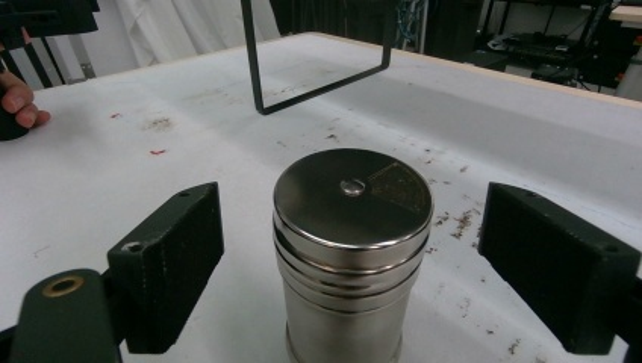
Operator: Say the depth of the upright steel can at column 349, row 250. [centimetres]
Robot: ~6.9cm
Operator: Distance of the upright steel can at column 349, row 250 relative to the spot at column 120, row 52 in centimetres?
Robot: ~180.9cm
Operator: Camera distance of the spot at column 406, row 221 in centimetres?
Robot: ~7.4cm
